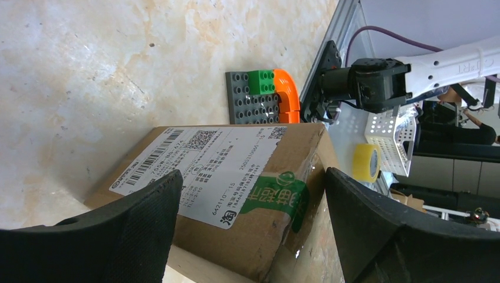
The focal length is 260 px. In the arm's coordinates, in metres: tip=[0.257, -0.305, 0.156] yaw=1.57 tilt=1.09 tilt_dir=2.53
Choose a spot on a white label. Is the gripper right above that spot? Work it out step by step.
White label: pixel (219, 156)
Going straight down, the gripper lands at: (254, 174)
Error right in the picture ≈ 0.003 m
Error up in the picture ≈ 0.008 m
Picture right, in the arm's axes = (cos(yaw), sin(yaw)) = (cos(1.57), sin(1.57)) = (0.001, 1.000)
Picture up, in the arm's axes = (-sin(yaw), cos(yaw)) = (-1.000, 0.001)
Move = error right × picture right + error up × picture up = 0.003 × (0.001, 1.000) + 0.008 × (-1.000, 0.001) = (-0.008, 0.003) m
Target = tip + move = (0.257, -0.305) + (-0.008, 0.003) = (0.249, -0.302) m
Distance to move = √((-0.008)² + 0.003²) = 0.009 m
Lined up (within 0.02 m)? 0.009 < 0.02, so yes
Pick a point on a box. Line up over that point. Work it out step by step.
Box: pixel (252, 167)
Going straight down, the gripper lands at: (254, 174)
Error right in the picture ≈ 0.001 m
Error up in the picture ≈ 0.003 m
Picture right, in the arm's axes = (cos(yaw), sin(yaw)) = (cos(1.57), sin(1.57)) = (0.001, 1.000)
Picture up, in the arm's axes = (-sin(yaw), cos(yaw)) = (-1.000, 0.001)
Move = error right × picture right + error up × picture up = 0.001 × (0.001, 1.000) + 0.003 × (-1.000, 0.001) = (-0.003, 0.001) m
Target = tip + move = (0.257, -0.305) + (-0.003, 0.001) = (0.254, -0.304) m
Distance to move = √((-0.003)² + 0.001²) = 0.003 m
Lined up already (within 0.02 m)? 0.003 < 0.02, so yes
